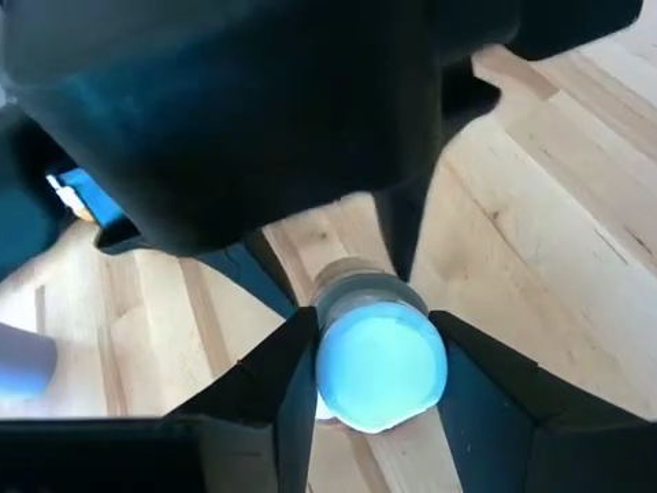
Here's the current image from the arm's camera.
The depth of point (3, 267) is 0.11 metres.
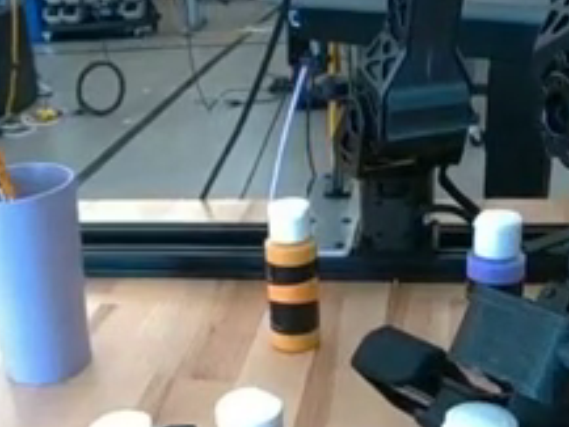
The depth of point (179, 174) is 3.61 metres.
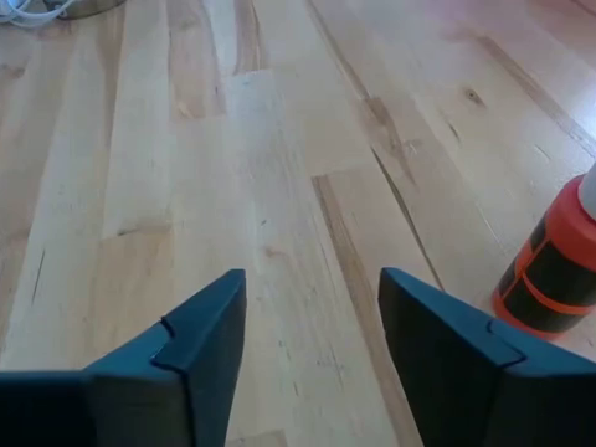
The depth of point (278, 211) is 0.24 metres.
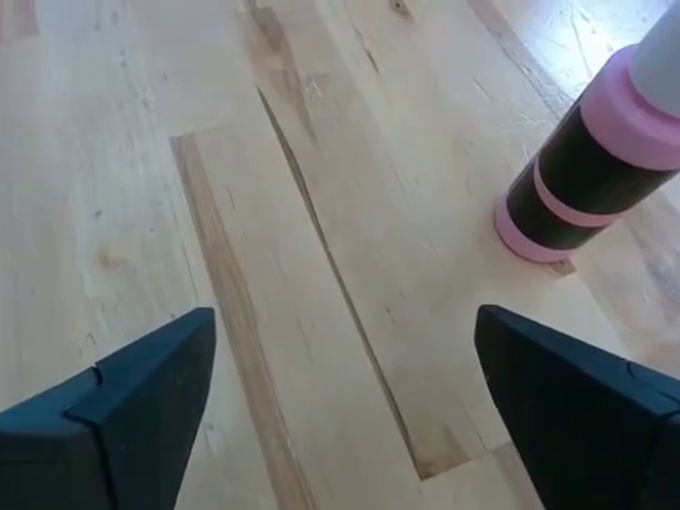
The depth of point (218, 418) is 0.15 metres.
